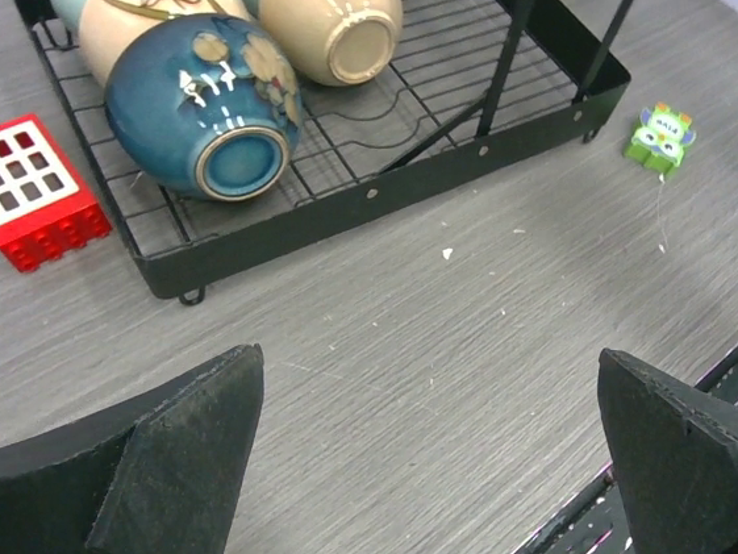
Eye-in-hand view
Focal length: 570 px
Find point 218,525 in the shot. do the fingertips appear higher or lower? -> Higher
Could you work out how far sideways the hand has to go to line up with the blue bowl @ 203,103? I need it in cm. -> Left by 13.1 cm
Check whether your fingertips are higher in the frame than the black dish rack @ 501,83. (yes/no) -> No
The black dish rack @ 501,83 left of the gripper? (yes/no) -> No
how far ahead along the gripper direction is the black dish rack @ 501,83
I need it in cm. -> 26.3 cm
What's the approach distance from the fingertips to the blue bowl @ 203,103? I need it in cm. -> 20.9 cm
